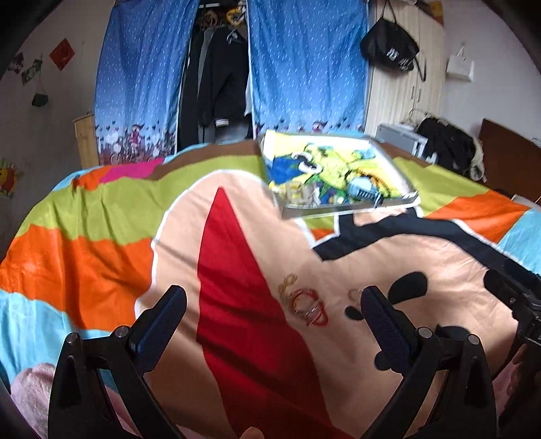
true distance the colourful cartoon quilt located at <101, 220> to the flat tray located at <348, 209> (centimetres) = 50.4
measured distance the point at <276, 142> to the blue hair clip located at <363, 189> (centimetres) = 23.6
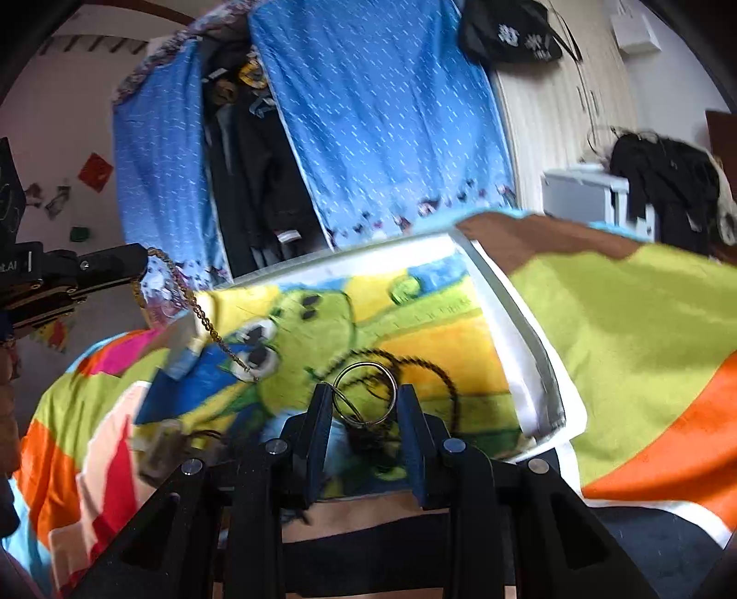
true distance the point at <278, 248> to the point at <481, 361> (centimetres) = 99.6
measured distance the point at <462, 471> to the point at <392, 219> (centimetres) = 87.3
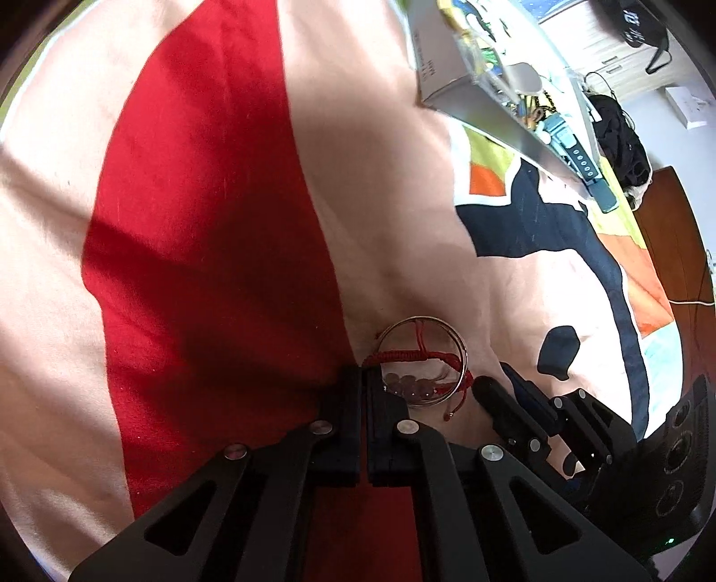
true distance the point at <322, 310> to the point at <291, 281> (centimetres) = 1.9
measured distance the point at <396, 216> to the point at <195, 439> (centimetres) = 13.6
